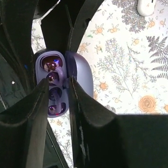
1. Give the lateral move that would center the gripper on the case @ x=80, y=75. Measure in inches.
Right 0.7 in
